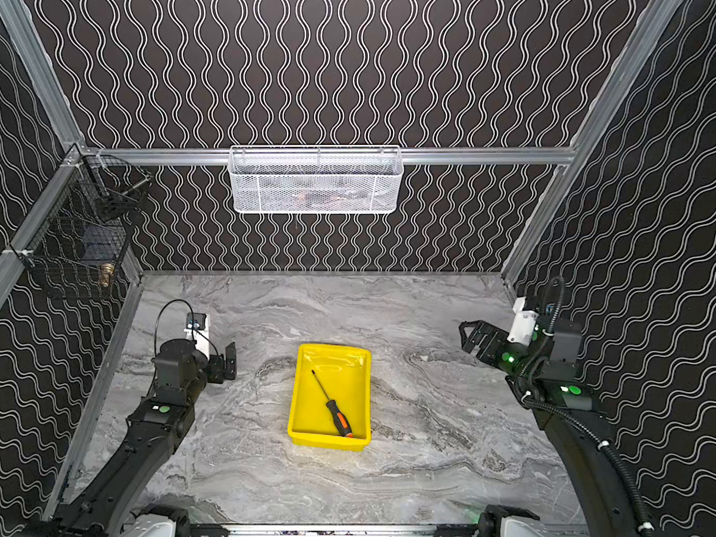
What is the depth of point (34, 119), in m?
0.81
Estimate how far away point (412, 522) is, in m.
0.80
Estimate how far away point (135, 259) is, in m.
1.22
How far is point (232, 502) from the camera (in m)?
0.82
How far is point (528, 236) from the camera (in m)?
1.12
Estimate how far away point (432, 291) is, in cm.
119.2
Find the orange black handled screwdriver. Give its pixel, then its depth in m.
(341, 421), 0.894 m
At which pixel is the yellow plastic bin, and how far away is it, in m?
(345, 374), 1.007 m
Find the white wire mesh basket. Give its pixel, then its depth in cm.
(314, 180), 61.7 cm
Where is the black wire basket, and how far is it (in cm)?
(81, 248), 93.8 cm
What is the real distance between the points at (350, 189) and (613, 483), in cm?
76.1
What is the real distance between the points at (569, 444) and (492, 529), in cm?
25.9
